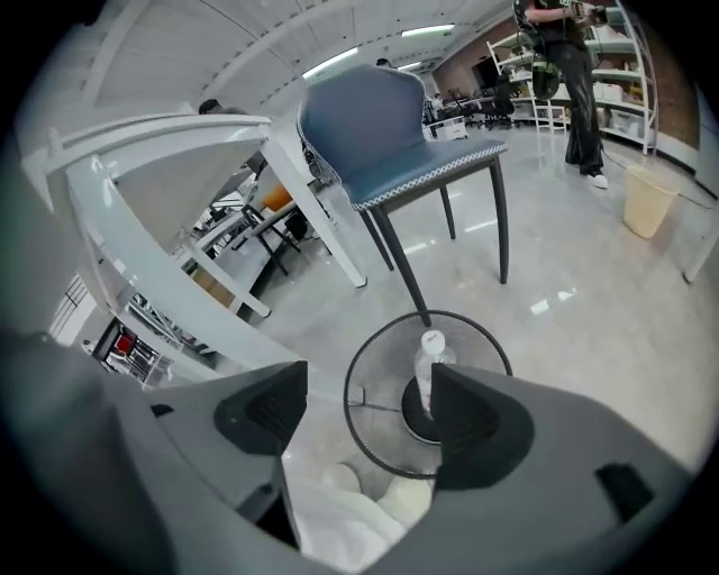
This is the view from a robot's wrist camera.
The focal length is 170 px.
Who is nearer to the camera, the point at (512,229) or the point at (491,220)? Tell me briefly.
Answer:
Closer: the point at (512,229)
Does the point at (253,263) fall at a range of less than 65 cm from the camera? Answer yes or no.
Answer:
No.
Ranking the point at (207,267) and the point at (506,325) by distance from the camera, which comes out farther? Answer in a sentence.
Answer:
The point at (207,267), it's more distant.
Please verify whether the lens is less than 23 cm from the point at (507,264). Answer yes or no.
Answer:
No.
